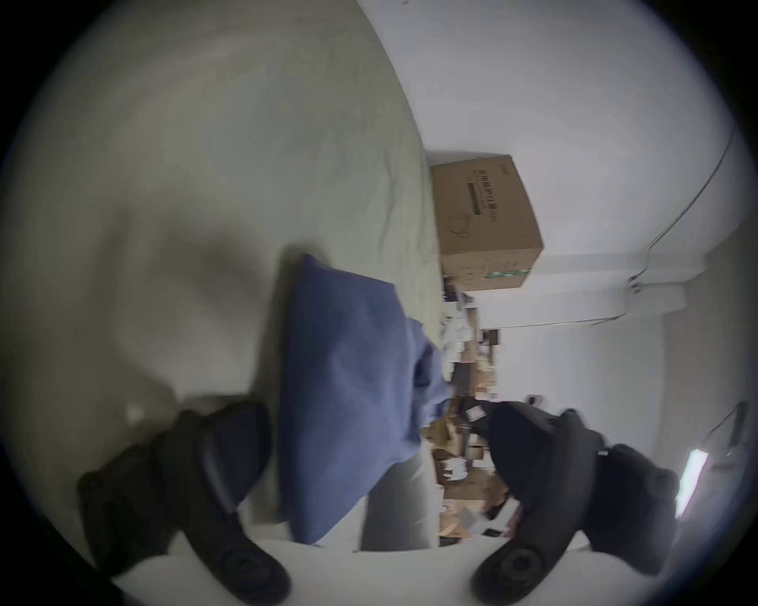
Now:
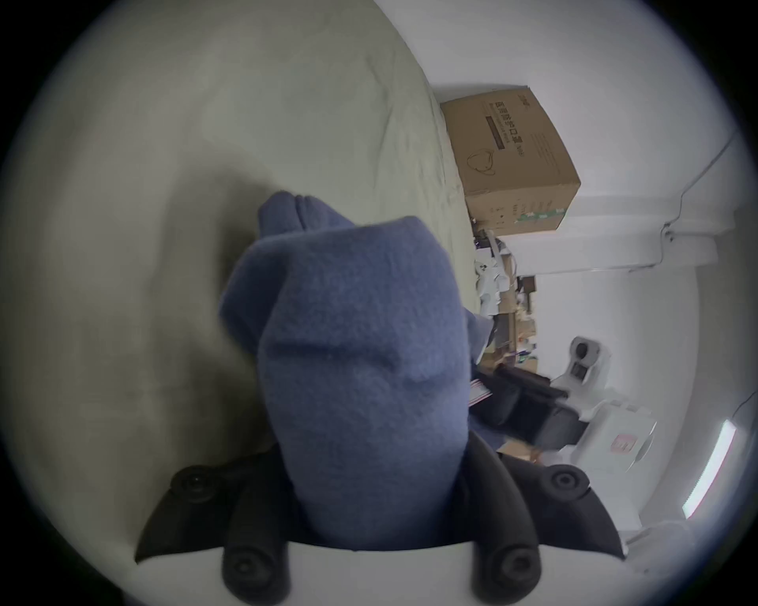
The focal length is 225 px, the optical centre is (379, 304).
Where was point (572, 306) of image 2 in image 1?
[535, 358]
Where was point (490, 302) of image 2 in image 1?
[452, 349]
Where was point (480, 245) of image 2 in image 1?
[448, 299]
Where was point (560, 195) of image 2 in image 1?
[524, 257]
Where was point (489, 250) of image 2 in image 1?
[456, 303]
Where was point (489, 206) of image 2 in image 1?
[460, 265]
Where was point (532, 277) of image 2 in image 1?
[496, 330]
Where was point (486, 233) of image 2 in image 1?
[455, 288]
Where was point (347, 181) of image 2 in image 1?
[368, 259]
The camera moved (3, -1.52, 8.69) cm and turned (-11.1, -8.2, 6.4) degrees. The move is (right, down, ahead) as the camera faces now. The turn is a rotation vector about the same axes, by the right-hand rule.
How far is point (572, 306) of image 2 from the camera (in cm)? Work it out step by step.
Same point in image 1: (535, 358)
Lens distortion: too large to triangulate
Estimated depth ~ 235.2 cm
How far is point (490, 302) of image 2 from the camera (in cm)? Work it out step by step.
Same point in image 1: (452, 349)
Lens distortion: too large to triangulate
Estimated depth ~ 78.7 cm
